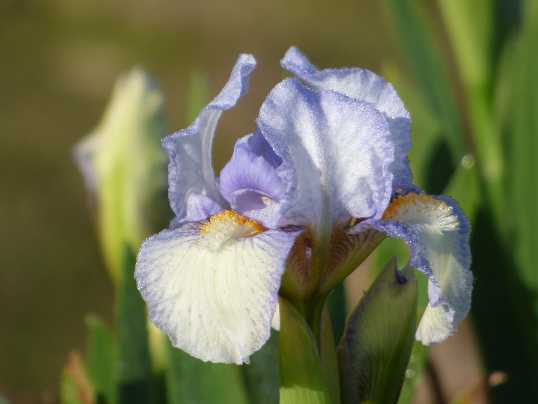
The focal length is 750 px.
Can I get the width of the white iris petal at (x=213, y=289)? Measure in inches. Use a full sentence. The breadth of the white iris petal at (x=213, y=289) is about 1.2 in.
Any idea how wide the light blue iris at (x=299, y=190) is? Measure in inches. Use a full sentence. The true width of the light blue iris at (x=299, y=190) is 2.9 in.
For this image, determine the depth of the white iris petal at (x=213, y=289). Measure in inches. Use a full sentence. The range from the camera to the white iris petal at (x=213, y=289) is 6.2 in.
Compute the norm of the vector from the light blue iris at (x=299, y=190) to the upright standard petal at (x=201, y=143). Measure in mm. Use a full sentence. A straight line from the light blue iris at (x=299, y=190) to the upright standard petal at (x=201, y=143) would be 28 mm long.
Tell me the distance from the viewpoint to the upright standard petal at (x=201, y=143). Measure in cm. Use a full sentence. The upright standard petal at (x=201, y=143) has a depth from the camera of 17.9 cm.
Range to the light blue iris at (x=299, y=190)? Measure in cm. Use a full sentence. In camera coordinates, the light blue iris at (x=299, y=190) has a depth of 16.6 cm.
